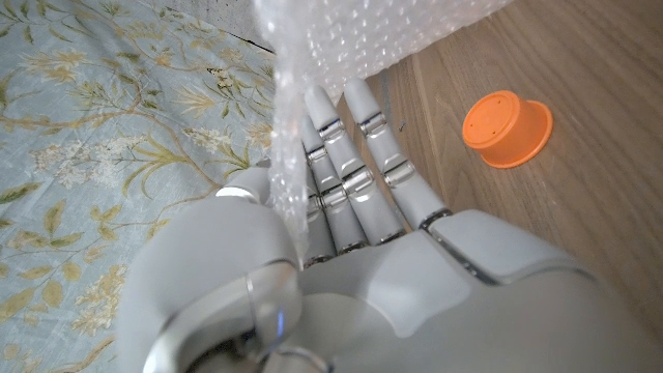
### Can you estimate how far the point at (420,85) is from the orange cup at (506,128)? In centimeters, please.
21.8

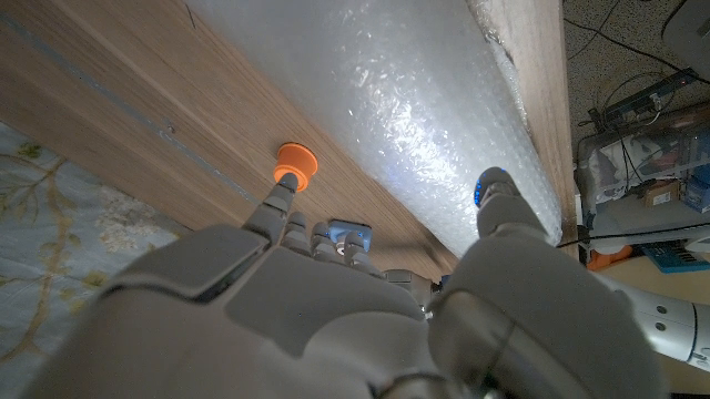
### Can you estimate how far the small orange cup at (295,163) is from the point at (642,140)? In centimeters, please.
163.9

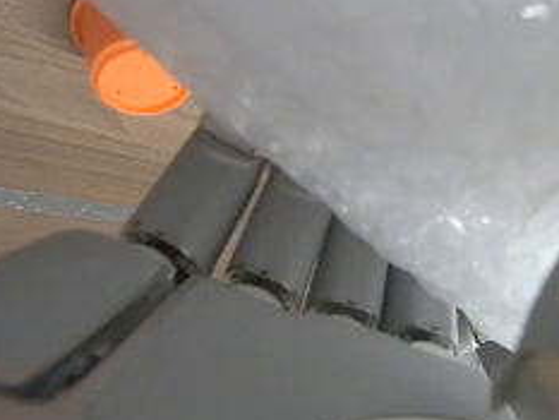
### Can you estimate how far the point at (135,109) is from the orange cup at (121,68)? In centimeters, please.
2.6

